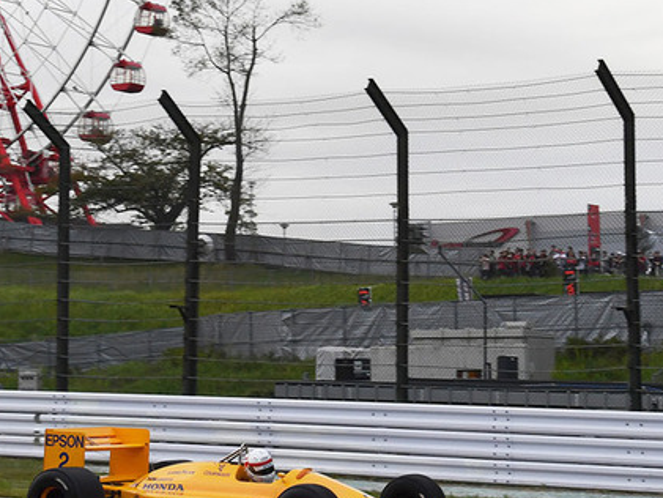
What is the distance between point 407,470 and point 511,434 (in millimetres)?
1075

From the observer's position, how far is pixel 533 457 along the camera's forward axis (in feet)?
42.2

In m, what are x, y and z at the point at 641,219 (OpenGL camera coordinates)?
(3.03, 0.28, -13.73)

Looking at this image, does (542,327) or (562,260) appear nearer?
(562,260)

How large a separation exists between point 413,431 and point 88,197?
5218 millimetres

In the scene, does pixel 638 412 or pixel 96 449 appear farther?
pixel 638 412

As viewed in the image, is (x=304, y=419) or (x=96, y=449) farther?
(x=304, y=419)

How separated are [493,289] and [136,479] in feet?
19.0

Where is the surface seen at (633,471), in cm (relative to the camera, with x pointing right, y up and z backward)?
(268, -198, -1241)

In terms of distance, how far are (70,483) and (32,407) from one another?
601 cm

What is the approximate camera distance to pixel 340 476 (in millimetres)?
13843

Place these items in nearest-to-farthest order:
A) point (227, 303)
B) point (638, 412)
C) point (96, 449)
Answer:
point (96, 449), point (638, 412), point (227, 303)

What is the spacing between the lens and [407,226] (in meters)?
14.2

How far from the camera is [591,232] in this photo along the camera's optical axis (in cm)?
1383

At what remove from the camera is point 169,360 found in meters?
16.6

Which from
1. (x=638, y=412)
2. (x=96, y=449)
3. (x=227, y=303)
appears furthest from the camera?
(x=227, y=303)

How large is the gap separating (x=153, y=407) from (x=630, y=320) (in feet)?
16.6

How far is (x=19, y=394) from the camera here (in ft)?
50.5

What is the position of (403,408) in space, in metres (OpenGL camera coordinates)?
(0.70, -1.55, -13.45)

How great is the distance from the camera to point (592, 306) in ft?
55.8

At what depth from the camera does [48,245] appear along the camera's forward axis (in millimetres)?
16531

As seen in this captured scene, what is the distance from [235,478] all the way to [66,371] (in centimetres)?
698

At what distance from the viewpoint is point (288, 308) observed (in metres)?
15.6
